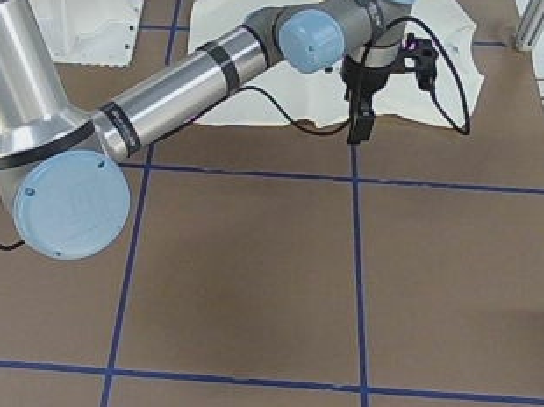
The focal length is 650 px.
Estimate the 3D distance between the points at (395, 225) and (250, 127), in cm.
34.9
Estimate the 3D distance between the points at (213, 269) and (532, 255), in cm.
56.4
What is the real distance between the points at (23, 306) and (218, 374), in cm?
34.9
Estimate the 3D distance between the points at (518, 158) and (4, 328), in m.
0.99
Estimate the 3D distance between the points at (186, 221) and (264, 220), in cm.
14.1
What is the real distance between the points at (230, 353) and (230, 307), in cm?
8.2
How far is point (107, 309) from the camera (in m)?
1.08
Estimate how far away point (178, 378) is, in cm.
101.4
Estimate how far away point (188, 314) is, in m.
1.07
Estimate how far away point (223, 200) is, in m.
1.21
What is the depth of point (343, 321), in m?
1.07
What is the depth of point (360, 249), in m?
1.15
